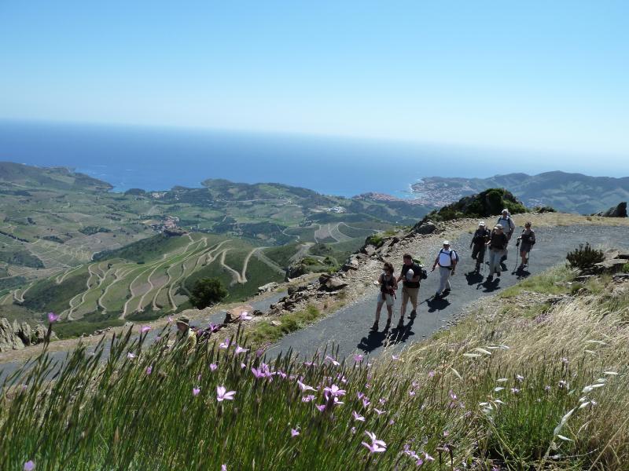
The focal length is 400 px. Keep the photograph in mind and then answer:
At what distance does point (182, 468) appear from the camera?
1.63 metres

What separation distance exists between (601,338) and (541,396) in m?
1.98

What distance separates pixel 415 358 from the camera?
4.55 m

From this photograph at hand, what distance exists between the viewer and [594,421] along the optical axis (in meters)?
2.77

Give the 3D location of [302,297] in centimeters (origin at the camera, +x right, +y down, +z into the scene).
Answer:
(-54, 273, 1781)

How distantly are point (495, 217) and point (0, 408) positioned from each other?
32.9 meters

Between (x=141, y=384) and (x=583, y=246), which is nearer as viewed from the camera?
(x=141, y=384)

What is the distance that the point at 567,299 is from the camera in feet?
36.0

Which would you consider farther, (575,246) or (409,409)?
(575,246)

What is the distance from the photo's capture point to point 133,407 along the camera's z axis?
74.9 inches

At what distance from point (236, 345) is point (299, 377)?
379 mm

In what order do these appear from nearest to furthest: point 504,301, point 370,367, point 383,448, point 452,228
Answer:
point 383,448 → point 370,367 → point 504,301 → point 452,228

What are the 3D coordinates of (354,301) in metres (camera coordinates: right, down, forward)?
(1.66, 2.74, 16.81)

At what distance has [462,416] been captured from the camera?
285 cm

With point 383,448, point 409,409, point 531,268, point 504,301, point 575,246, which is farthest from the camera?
point 575,246

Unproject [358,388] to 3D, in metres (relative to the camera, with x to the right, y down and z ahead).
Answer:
(0.27, 0.94, 2.46)

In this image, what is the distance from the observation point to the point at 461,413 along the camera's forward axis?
3199 mm

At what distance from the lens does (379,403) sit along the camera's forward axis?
2566 millimetres

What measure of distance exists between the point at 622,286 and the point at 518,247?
1192 cm

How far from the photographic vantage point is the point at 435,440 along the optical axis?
7.98 feet

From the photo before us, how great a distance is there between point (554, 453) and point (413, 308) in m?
10.5

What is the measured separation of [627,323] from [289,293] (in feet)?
53.7

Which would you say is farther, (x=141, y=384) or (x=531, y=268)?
(x=531, y=268)
